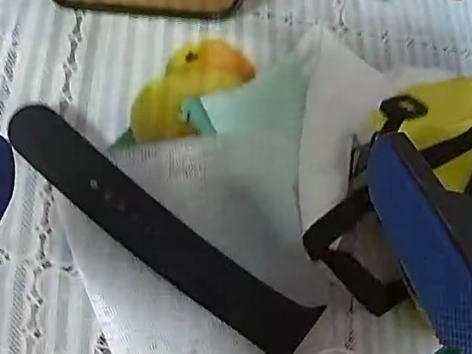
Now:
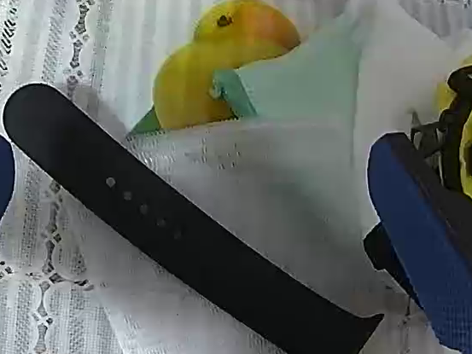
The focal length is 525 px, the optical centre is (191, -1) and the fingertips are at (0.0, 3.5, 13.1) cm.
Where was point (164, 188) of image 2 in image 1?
[138, 191]
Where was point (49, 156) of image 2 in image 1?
[44, 163]
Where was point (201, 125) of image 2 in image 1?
[170, 141]
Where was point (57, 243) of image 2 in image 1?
[48, 235]
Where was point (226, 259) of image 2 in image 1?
[190, 253]
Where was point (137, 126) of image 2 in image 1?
[117, 140]
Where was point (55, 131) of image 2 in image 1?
[49, 143]
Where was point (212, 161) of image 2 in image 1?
[179, 171]
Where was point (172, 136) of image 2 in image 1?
[146, 149]
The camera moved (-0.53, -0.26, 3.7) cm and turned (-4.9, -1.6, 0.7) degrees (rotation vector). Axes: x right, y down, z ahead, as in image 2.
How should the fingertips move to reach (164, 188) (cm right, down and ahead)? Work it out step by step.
In image 1: (138, 191)
Lens distortion: large, but it has little effect on this depth
With the camera's turn undone = (138, 191) rotated by (4.9, 1.6, -0.7) degrees = (156, 142)
Parallax in y = 142 - 188 = -46 px
Pixels from centre = 142 - (-1) = 143 px
Depth = (focal length × move down - pixels from centre × move ahead) / parallax = (525 × (-0.26) - 143 × 3.7) / (-46) = (-136.5 - 529.1) / (-46) = -665.6 / (-46) = 14.5 cm
Right of the camera ≈ -0.8 cm
Down from the camera ≈ 5.5 cm
From the fingertips = (right, down, depth) - fingertips = (-0.8, 5.5, 14.5) - (0.0, 3.5, 13.1) = (-0.8, 2.0, 1.4) cm
Between the fingers? no
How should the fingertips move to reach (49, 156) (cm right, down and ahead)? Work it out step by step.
In image 1: (44, 163)
Lens distortion: large, but it has little effect on this depth
With the camera's turn undone = (44, 163) rotated by (4.9, 1.6, -0.7) degrees = (64, 116)
Parallax in y = 116 - 156 = -40 px
Pixels from centre = 116 - (-1) = 117 px
Depth = (focal length × move down - pixels from centre × move ahead) / parallax = (525 × (-0.26) - 117 × 3.7) / (-40) = (-136.5 - 432.9) / (-40) = -569.4 / (-40) = 14.2 cm
Right of the camera ≈ -4.1 cm
Down from the camera ≈ 4.5 cm
From the fingertips = (right, down, depth) - fingertips = (-4.1, 4.5, 14.2) - (0.0, 3.5, 13.1) = (-4.1, 1.0, 1.1) cm
Between the fingers? maybe
